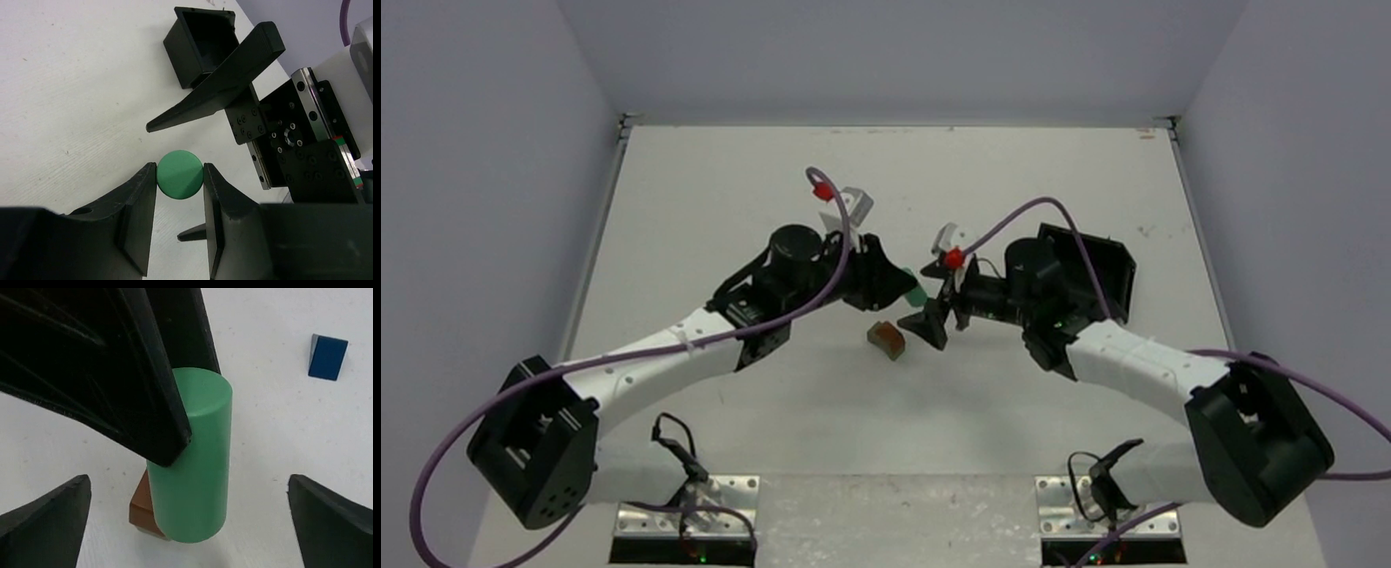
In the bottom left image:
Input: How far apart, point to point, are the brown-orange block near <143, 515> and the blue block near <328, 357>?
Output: Roughly 239 millimetres in a straight line.
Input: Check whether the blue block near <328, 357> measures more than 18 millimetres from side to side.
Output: yes
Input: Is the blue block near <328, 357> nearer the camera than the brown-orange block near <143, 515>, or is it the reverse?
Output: the brown-orange block
